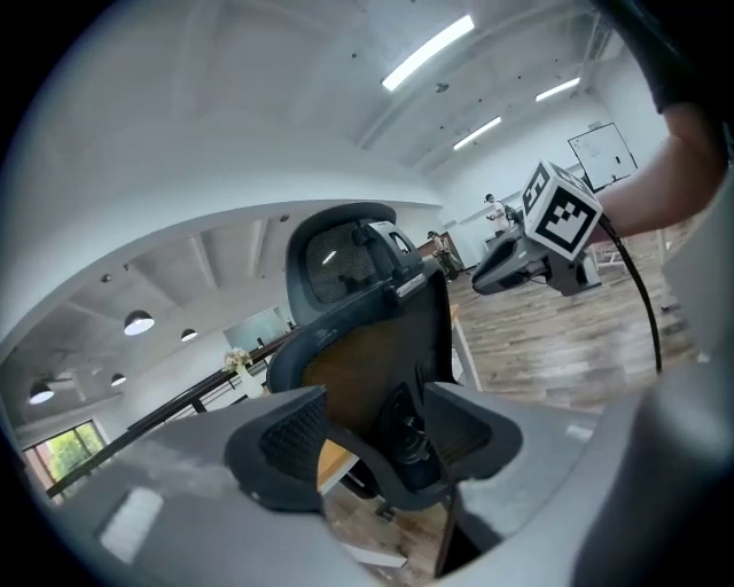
The z-distance from the camera to the spot at pixel (351, 330) is 23.8 cm.
The distance from the camera to the spot at pixel (320, 229) comes out to 27.5 cm.
The spot at pixel (312, 355) sits 20.8 cm from the camera.
Of the spot at pixel (392, 194) and the spot at pixel (418, 344), the more distant from the viewpoint is the spot at pixel (392, 194).
